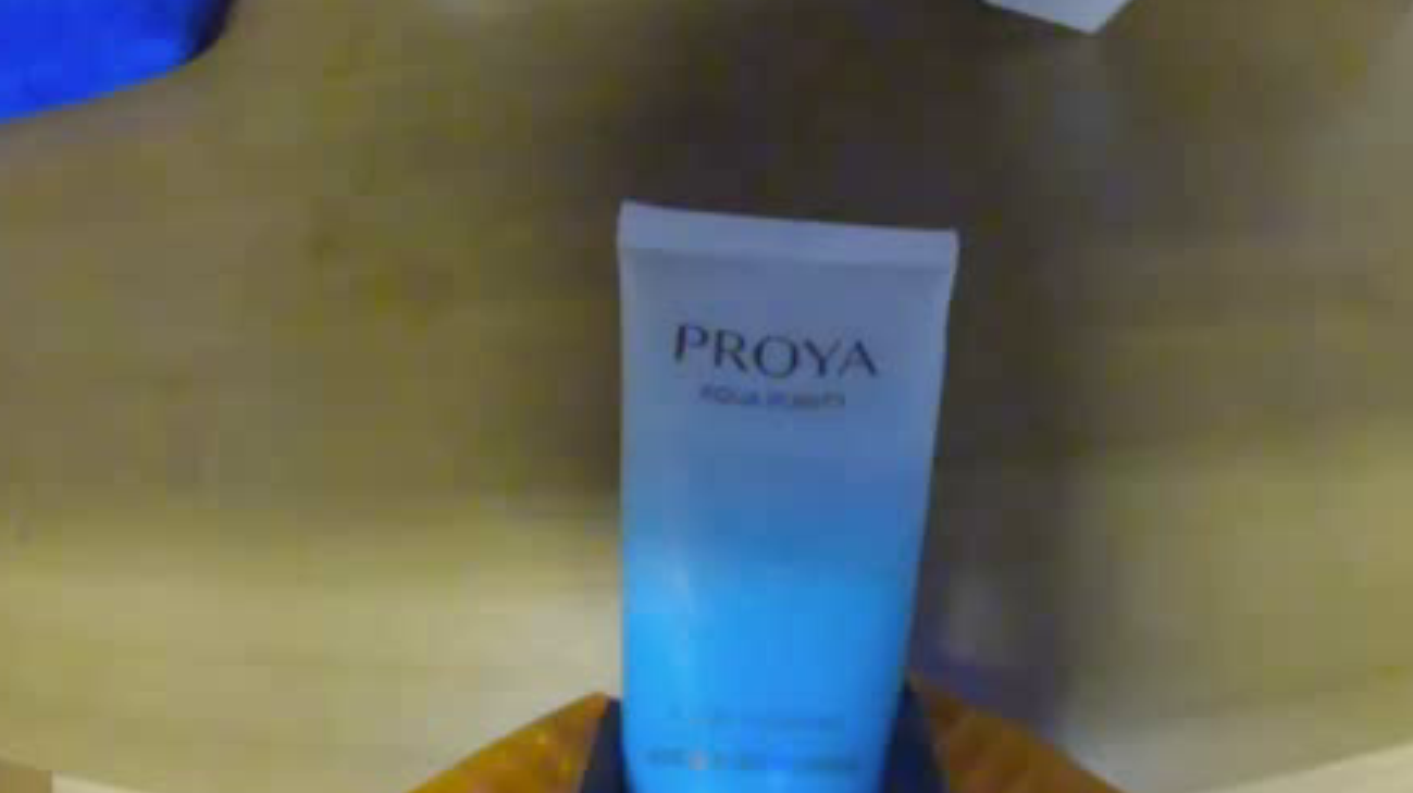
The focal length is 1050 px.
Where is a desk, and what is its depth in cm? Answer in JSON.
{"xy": [1264, 341], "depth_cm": 18.4}
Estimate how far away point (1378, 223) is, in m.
0.194
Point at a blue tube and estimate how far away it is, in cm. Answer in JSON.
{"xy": [765, 582], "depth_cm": 11.1}
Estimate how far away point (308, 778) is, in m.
0.158
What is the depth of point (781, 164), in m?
0.210
